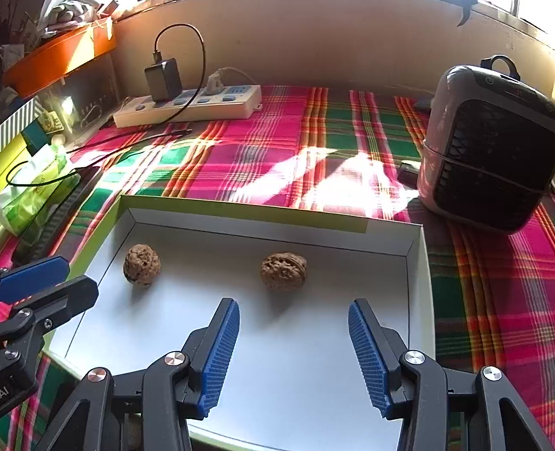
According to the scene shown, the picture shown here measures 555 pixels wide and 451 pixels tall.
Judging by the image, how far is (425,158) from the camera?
0.638ft

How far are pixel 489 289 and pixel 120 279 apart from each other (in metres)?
0.293

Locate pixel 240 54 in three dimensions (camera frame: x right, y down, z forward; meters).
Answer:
(-0.072, -0.319, 0.438)

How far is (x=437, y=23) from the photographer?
30.7 centimetres

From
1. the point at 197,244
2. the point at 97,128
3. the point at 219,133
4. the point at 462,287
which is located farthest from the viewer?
the point at 97,128

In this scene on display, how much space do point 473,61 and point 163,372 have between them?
569 mm

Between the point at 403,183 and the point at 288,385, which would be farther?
the point at 403,183

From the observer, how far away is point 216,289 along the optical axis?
18.4 centimetres

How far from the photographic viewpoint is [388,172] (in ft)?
0.853

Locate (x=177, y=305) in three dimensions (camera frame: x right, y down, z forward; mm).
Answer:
(-70, 55, 177)

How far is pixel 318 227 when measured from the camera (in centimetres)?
18.6

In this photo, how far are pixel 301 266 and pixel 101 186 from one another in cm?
27.2

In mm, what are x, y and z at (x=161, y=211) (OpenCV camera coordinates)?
(-97, -13, 214)

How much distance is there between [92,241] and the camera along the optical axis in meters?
0.182

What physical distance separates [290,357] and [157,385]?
0.102 metres

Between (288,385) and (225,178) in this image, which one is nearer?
(288,385)

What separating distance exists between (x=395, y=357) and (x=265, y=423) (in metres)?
0.095

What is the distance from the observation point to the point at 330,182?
25.2cm

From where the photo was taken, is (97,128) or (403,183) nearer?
(403,183)

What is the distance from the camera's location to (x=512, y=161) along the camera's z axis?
14.0 centimetres

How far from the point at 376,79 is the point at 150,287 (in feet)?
1.527

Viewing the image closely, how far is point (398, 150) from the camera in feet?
0.949

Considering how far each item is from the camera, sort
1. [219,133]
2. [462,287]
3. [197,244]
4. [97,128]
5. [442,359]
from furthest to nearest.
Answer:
[97,128]
[219,133]
[197,244]
[462,287]
[442,359]
